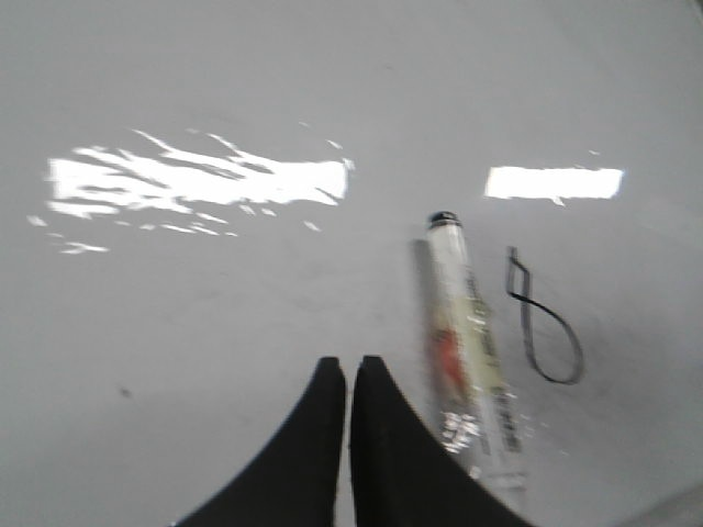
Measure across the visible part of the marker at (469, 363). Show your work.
True size ~ 2.7 cm
Edge pixels: (439, 371), (497, 357)
Size in the image = sqrt((497 - 439)**2 + (371 - 357)**2) = 60 px
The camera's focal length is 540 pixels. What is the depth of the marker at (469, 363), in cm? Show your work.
Distance = focal length * true size / size in the image = 540 * 2.7 / 60 = 24.3 cm
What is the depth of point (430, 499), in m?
0.067
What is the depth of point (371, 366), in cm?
10.7
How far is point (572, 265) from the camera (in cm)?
32.6
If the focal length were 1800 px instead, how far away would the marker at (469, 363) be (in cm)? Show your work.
Distance = focal length * true size / size in the image = 1800 * 2.7 / 60 = 81.0 cm
